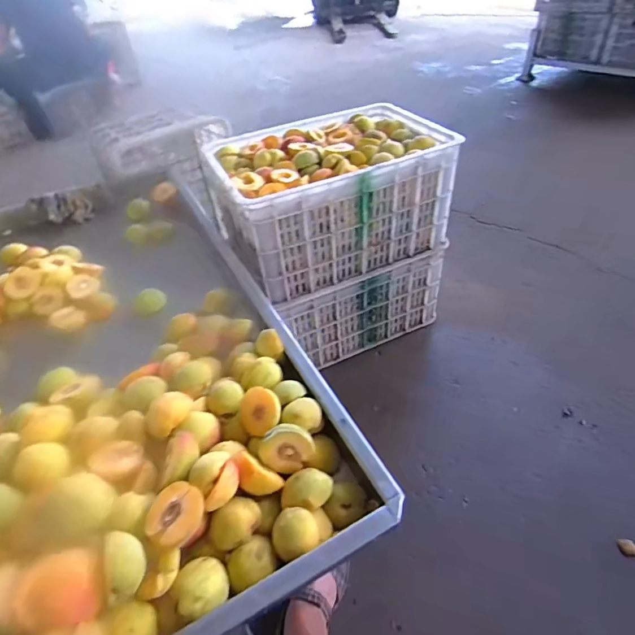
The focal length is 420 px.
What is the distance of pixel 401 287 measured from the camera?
46.17 inches

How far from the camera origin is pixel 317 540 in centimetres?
43.6

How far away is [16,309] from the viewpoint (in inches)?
31.66

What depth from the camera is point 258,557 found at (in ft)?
1.406

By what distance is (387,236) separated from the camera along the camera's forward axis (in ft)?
3.330

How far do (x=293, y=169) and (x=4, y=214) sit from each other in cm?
75.3

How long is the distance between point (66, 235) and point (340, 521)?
39.77 inches

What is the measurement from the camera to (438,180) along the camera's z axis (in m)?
0.989

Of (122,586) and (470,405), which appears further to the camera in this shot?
(470,405)

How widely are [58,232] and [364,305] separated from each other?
32.36 inches

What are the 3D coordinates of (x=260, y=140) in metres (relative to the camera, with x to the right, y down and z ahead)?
(-0.144, -0.443, 1.047)

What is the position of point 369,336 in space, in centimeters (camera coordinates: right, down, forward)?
(15.4, 5.8, 124.6)

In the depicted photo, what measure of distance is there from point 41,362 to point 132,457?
443mm

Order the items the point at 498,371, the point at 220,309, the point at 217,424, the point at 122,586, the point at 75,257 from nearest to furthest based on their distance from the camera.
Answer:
1. the point at 122,586
2. the point at 217,424
3. the point at 220,309
4. the point at 75,257
5. the point at 498,371

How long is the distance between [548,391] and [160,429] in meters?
1.190

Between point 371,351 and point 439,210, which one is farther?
point 371,351

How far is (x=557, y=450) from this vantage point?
3.429 ft

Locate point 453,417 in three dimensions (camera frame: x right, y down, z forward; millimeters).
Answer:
(375, 276, 1149)

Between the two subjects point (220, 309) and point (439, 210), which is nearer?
point (220, 309)

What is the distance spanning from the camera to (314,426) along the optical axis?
1.746 ft

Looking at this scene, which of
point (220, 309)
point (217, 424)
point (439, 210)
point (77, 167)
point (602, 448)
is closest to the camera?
point (217, 424)

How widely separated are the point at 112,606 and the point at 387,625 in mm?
564

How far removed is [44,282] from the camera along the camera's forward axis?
0.813 meters
